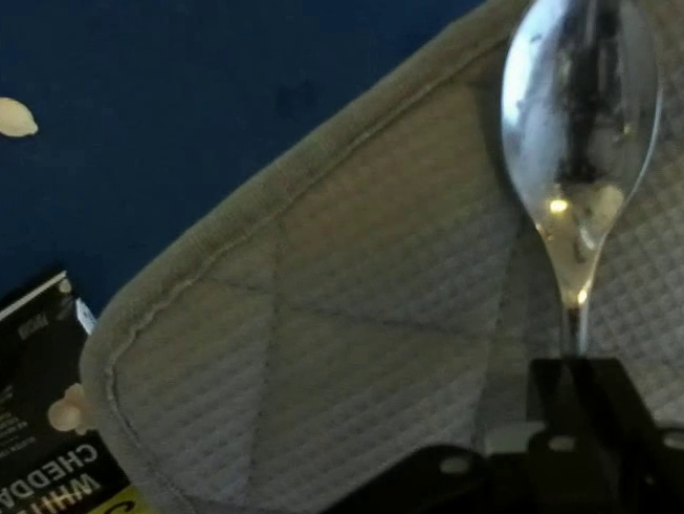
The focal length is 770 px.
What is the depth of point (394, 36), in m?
0.29
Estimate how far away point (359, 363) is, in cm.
18.8
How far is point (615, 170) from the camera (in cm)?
16.6
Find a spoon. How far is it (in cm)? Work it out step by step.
Position in the image: (578, 75)
Endpoints: (505, 164), (647, 164)
Apparent size = 647 - 505 = 142 px
Physical size: about 3.1 cm
Depth = focal length * physical size / apparent size = 770 * 3.1 / 142 = 16.8 cm
